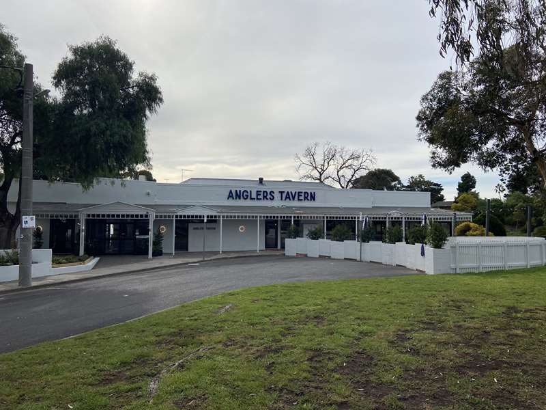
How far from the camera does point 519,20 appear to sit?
6.84 metres

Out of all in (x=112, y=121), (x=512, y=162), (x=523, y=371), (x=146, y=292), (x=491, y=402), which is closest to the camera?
(x=491, y=402)

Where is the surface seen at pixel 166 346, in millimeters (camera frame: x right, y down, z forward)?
(-1569, 2071, 6023)

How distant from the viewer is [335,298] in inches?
364

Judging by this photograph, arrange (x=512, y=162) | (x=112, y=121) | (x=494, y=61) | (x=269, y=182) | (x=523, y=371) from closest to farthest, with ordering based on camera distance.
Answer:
1. (x=523, y=371)
2. (x=494, y=61)
3. (x=512, y=162)
4. (x=112, y=121)
5. (x=269, y=182)

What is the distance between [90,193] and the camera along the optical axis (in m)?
26.5

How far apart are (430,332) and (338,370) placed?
220 cm

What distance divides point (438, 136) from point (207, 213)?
51.3ft

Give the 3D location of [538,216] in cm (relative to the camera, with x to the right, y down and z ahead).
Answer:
(2496, 106, 3850)

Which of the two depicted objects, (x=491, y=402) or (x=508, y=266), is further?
(x=508, y=266)

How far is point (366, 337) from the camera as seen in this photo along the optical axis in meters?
6.13

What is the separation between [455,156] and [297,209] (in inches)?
670

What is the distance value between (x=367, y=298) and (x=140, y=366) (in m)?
5.55

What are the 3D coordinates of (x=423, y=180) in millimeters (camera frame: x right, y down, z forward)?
(25510, -4107, 69500)

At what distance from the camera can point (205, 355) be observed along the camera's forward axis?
216 inches

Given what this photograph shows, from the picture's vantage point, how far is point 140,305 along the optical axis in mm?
9922

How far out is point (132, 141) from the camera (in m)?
19.6

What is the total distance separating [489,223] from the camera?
35219 mm

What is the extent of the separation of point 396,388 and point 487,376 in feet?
3.70

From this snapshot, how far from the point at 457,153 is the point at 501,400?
10.9m

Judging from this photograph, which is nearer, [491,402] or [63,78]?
[491,402]

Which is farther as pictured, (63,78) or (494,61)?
(63,78)

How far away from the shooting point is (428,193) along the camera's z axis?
120 feet
